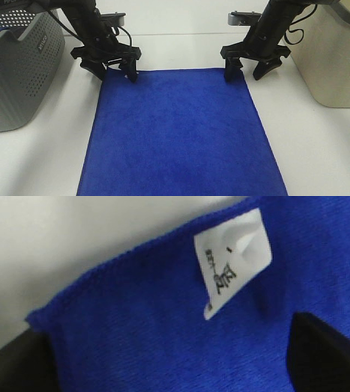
- Could you tell me how far to the left or right the towel located at x=328, y=231 is from the fingers?
- About 2.3 inches right.
- Using the camera on my hand, how far up or down is the towel located at x=328, y=231 from where I point?
- 1.1 inches up relative to the gripper axis.
